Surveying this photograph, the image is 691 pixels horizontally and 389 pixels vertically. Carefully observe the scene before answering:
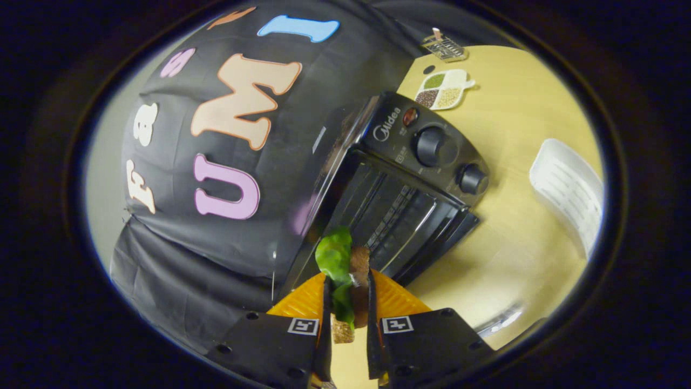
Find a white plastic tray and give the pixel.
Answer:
[566,189]

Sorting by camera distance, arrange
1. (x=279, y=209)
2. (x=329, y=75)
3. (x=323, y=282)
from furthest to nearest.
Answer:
(x=279, y=209), (x=329, y=75), (x=323, y=282)

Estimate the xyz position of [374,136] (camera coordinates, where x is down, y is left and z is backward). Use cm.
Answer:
(-5.5, -1.8, -12.1)

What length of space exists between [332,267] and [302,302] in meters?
0.04

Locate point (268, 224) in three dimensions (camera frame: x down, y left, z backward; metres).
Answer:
(0.116, 0.363, -0.726)

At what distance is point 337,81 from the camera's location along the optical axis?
0.47 m

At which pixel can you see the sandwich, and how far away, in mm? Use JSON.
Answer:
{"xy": [345, 270], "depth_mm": 121}

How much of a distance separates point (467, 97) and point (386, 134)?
0.991 feet

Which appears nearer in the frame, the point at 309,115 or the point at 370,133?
the point at 370,133

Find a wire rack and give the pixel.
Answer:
(394, 215)

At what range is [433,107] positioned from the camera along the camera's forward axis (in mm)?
314

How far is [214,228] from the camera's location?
65.2 centimetres

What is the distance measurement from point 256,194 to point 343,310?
66.6 centimetres

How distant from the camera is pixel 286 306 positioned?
0.08m

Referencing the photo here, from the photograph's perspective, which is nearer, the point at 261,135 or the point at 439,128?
the point at 439,128

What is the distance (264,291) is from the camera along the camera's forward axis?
716 millimetres

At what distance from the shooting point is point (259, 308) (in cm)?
62.8

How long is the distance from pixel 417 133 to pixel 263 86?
0.59 metres

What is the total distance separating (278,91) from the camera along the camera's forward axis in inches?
17.46

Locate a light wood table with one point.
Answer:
[518, 226]

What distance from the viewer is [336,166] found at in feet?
0.44
